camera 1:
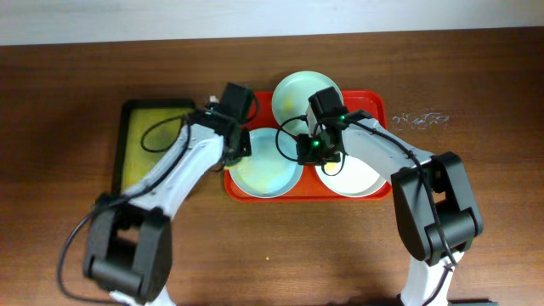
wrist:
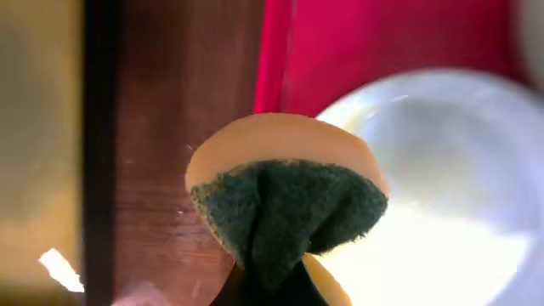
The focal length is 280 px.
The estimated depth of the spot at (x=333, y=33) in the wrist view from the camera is 6.2 in.
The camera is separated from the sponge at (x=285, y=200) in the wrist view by 2.6 in.
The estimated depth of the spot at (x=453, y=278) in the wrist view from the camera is 6.9 in.
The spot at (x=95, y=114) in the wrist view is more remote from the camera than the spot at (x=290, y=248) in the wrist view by 3.9 in.
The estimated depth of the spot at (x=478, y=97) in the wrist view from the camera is 6.1 in.
